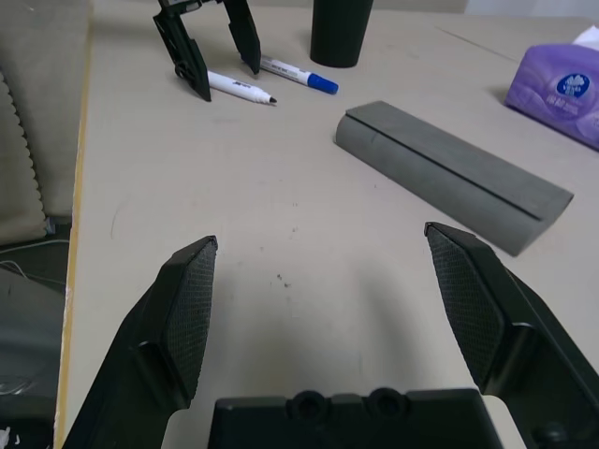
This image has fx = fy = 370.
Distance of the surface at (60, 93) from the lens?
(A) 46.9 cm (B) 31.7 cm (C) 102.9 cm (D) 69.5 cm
C
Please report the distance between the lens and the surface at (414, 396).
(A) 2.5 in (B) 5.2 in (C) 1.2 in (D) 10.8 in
A
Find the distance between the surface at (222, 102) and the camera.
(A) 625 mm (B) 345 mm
B
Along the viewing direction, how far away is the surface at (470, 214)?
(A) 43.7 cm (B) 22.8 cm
B
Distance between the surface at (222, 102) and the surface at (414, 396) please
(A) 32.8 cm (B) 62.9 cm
A
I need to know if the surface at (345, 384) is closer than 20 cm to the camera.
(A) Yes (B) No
A
